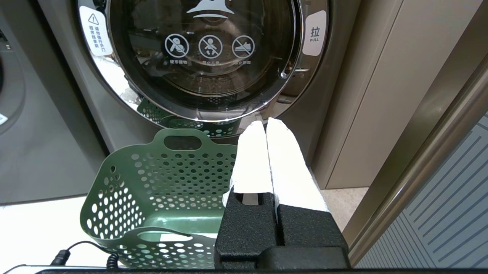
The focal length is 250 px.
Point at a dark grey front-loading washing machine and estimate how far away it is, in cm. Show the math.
Location: (212, 65)
Edges: (78, 82), (335, 82)
Size in the image = 335 - 78 = 257 px
Actual size ≈ 65.8 cm
Distance = focal length × actual size / size in the image = 250 × 65.8 / 257 = 64.0 cm
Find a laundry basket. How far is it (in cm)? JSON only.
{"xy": [151, 213], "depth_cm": 81.3}
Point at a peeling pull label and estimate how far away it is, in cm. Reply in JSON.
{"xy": [92, 17], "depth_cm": 49.0}
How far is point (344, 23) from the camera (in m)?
0.561
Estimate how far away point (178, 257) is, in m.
0.526
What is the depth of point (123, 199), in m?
0.692
